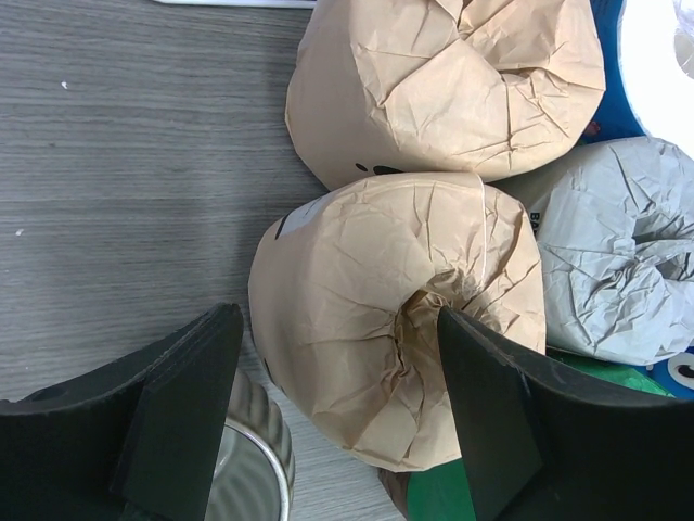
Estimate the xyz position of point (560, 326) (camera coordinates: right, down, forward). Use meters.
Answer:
(0.086, 0.026, 0.171)

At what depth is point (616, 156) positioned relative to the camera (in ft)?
0.559

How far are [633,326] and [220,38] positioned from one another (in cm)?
23.7

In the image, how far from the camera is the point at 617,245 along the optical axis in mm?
166

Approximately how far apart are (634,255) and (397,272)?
10.6 centimetres

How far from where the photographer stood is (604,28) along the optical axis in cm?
18.8

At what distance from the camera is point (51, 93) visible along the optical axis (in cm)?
19.8

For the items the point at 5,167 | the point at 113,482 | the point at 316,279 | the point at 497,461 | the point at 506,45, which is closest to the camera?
the point at 113,482

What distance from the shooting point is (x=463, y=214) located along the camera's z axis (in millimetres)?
137

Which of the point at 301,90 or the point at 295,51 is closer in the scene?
the point at 301,90

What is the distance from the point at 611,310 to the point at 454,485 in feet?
0.319

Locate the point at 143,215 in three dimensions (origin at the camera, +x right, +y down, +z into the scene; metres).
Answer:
(-0.103, -0.024, 0.214)

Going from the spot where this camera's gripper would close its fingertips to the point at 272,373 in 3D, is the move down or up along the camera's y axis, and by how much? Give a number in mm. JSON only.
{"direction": "down", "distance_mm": 30}

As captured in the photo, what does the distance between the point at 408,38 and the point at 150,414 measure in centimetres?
12.6

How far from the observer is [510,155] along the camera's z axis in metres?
0.149

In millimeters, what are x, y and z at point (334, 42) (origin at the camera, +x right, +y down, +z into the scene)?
(-5, -74, 143)

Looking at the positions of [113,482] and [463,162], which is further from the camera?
[463,162]

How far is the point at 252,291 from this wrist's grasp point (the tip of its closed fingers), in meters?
0.081

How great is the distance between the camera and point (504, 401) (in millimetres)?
89

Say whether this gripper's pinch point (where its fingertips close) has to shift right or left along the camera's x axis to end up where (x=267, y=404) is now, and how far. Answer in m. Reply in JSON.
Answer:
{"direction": "left", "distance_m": 0.032}

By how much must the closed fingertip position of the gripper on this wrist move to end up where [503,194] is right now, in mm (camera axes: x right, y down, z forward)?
(59, -42, 2)

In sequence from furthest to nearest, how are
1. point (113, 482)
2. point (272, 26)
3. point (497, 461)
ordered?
point (272, 26) → point (497, 461) → point (113, 482)

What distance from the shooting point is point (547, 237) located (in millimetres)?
167

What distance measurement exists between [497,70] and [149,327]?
19.7cm

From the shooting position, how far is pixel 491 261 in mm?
142

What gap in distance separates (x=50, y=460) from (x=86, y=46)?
0.214m
